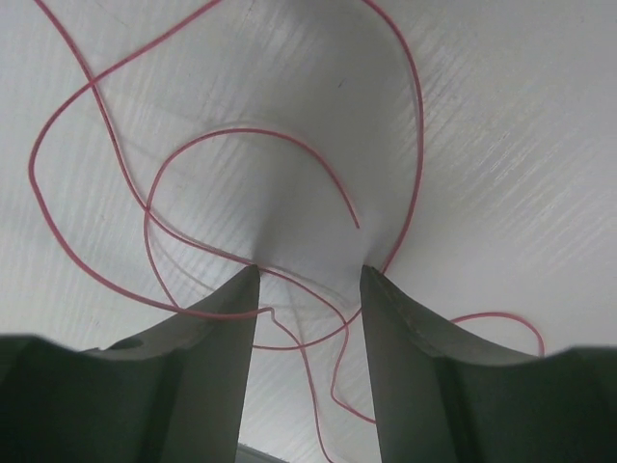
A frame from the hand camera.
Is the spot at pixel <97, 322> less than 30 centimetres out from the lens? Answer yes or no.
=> yes
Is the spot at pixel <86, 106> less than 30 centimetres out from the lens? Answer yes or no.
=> yes
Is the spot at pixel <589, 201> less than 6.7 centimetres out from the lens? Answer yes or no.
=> no
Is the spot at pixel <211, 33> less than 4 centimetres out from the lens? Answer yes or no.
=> no
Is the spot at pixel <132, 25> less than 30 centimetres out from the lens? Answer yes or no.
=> yes
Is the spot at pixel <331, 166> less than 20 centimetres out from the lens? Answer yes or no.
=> yes
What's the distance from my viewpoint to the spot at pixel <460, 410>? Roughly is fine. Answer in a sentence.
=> From the look of it, the spot at pixel <460, 410> is 5 centimetres from the camera.
